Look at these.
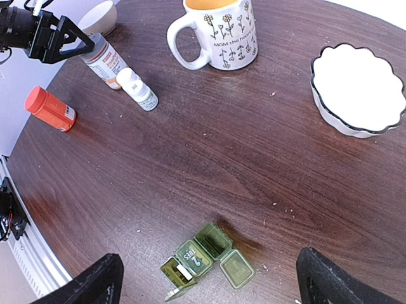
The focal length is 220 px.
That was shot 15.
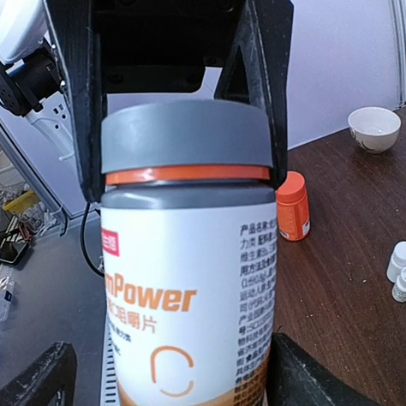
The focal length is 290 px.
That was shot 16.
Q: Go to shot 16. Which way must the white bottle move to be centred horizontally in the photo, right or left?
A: Left
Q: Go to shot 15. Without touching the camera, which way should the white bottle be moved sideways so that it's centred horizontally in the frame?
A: Right
